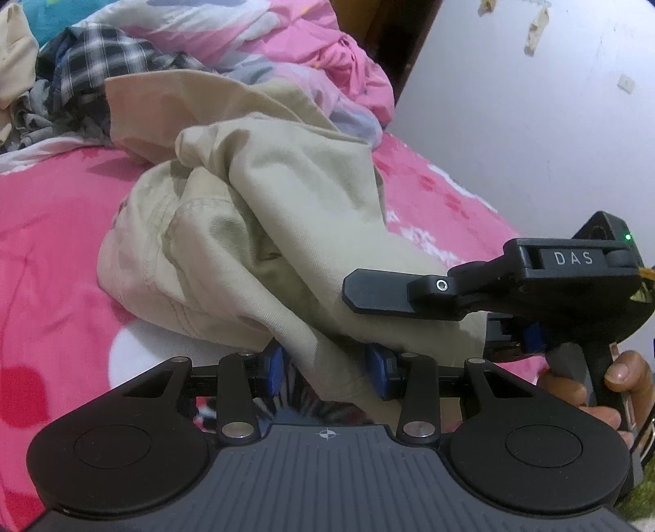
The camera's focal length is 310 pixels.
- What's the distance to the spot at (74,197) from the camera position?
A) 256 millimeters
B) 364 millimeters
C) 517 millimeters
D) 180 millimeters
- A) 256 millimeters
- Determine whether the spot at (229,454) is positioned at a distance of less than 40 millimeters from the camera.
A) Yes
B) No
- B) No
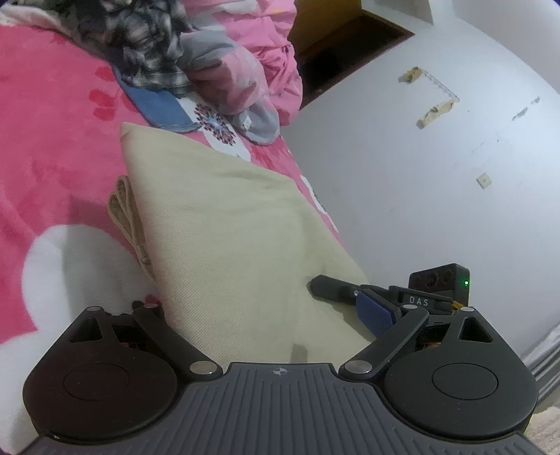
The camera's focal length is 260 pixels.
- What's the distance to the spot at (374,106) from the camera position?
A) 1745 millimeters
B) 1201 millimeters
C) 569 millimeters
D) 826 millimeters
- A) 1745 millimeters
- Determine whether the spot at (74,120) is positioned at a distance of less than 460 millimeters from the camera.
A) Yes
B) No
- A) Yes
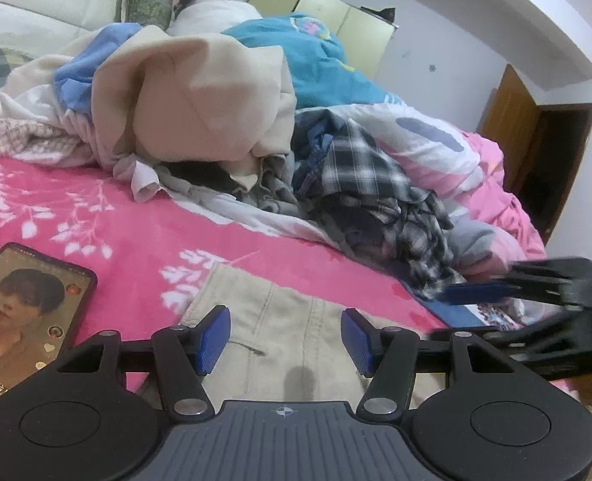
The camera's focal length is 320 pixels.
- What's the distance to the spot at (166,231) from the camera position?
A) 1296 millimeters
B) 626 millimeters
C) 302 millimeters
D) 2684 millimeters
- C) 302 millimeters
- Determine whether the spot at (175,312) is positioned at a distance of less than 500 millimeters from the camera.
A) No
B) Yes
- B) Yes
